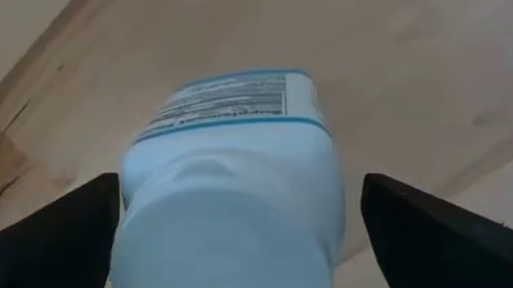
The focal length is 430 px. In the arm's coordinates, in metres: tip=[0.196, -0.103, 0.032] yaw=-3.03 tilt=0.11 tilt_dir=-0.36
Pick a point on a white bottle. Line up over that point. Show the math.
White bottle: at (227, 247)
Where the gripper would land: (247, 195)
Error right in the image ~ -0.004 m
Error up in the image ~ 0.004 m
Image right, in the arm's axes = (cos(yaw), sin(yaw)) = (cos(-3.03), sin(-3.03)) = (-0.994, -0.111)
Image up, in the arm's axes = (-sin(yaw), cos(yaw)) = (0.111, -0.994)
Move = error right * image right + error up * image up = -0.004 * (-0.994, -0.111) + 0.004 * (0.111, -0.994) = (0.004, -0.004) m
New position = tip + move = (0.196, -0.103) + (0.004, -0.004) = (0.200, -0.107) m
Length of the move = sqrt(0.004**2 + (-0.004)**2) = 0.006 m
Already lined up (within 0.02 m)? 0.006 < 0.02, so yes
